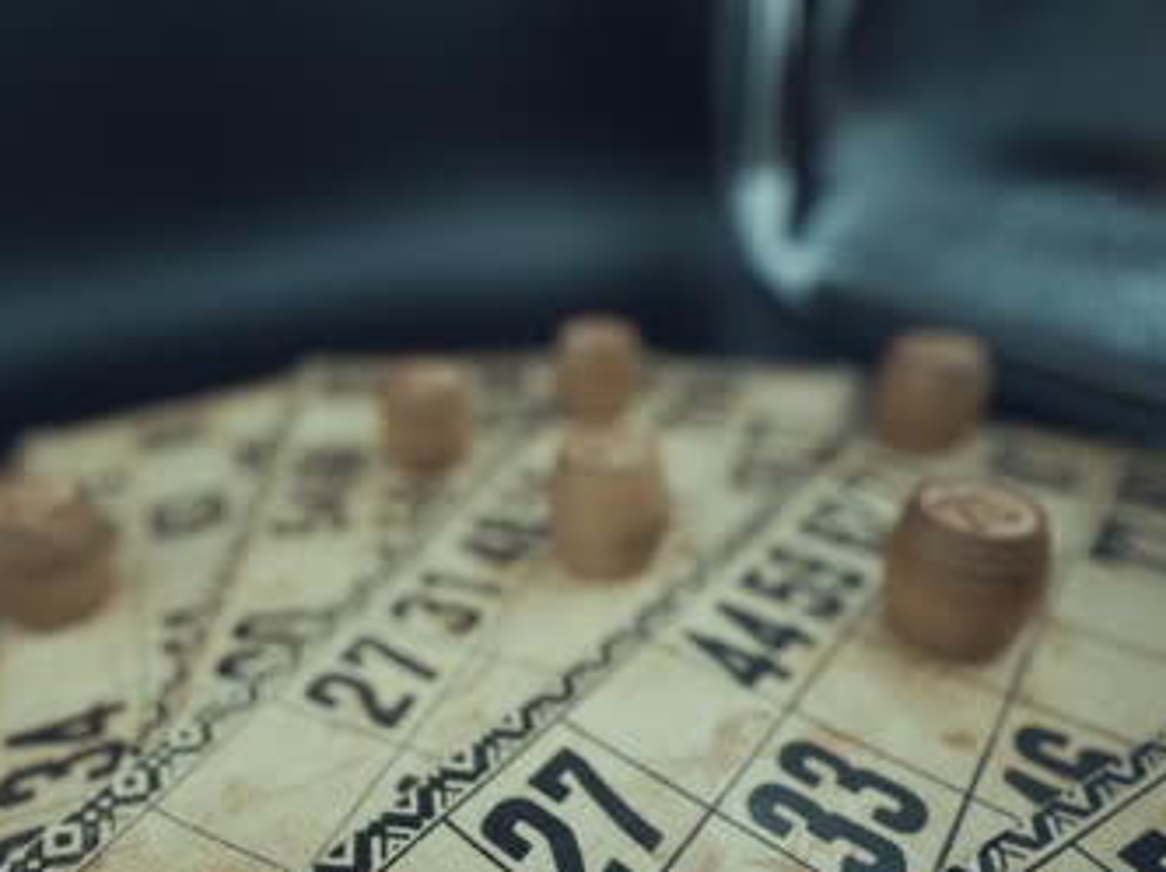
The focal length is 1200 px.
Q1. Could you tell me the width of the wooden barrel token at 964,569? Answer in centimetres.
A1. 1.9 centimetres.

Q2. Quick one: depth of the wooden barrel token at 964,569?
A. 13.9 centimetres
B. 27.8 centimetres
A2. A

